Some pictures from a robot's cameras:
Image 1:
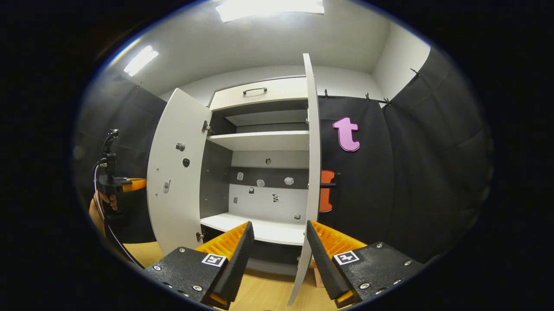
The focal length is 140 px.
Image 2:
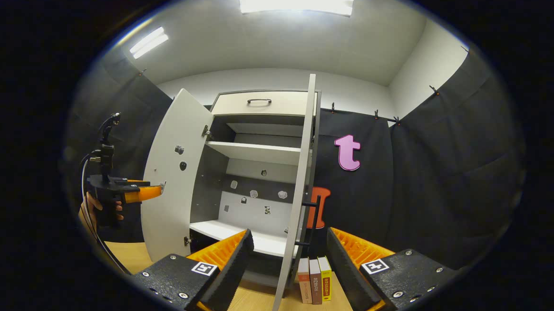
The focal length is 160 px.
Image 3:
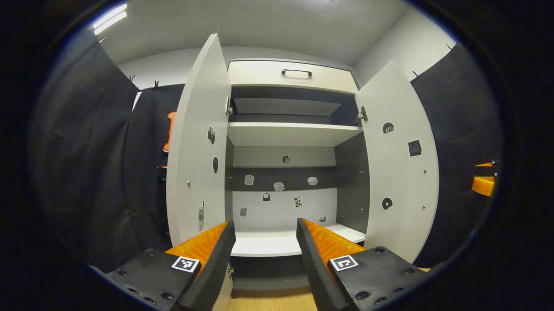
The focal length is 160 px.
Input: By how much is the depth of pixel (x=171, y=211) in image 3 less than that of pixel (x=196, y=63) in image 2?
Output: 2072 millimetres
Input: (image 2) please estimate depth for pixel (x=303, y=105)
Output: 636 millimetres
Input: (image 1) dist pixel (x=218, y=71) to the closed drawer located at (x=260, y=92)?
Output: 2504 millimetres
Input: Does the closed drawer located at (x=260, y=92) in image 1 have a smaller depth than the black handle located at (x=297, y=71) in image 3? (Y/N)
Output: N
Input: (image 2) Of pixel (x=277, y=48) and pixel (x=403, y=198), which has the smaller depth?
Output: pixel (x=403, y=198)
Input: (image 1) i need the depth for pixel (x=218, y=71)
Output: 2069 millimetres
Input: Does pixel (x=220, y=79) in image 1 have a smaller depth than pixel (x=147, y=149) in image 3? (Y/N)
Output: N
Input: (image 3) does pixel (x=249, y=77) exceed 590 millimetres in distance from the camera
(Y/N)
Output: N
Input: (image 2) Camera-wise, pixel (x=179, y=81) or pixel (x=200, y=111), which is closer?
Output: pixel (x=200, y=111)
